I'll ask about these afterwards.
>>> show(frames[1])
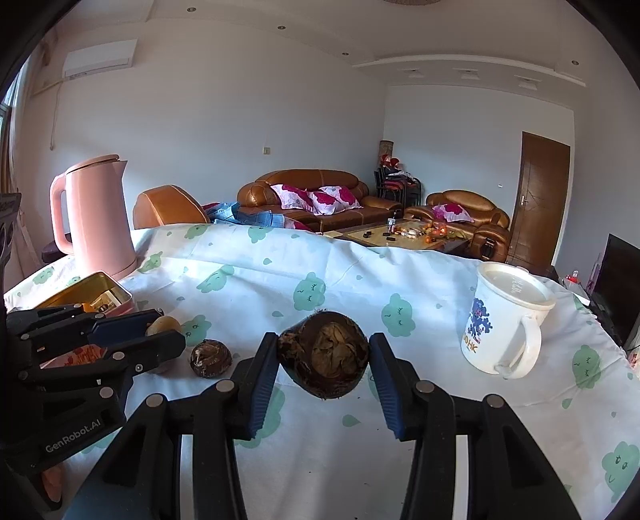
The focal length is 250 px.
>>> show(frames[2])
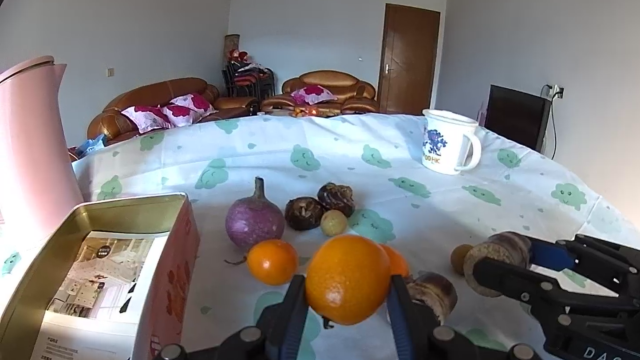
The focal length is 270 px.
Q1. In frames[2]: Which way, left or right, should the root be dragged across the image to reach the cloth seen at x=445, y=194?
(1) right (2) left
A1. (1) right

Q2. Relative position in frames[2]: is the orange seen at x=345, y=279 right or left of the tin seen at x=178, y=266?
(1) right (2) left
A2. (1) right

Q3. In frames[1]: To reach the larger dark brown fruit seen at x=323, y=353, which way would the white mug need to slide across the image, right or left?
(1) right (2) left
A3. (2) left

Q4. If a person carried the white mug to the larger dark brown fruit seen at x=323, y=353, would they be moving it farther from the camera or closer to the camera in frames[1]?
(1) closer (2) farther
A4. (1) closer

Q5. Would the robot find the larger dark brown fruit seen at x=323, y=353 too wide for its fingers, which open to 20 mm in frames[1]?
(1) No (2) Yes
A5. (2) Yes

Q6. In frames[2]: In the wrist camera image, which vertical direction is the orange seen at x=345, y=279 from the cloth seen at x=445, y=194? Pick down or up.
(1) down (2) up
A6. (1) down

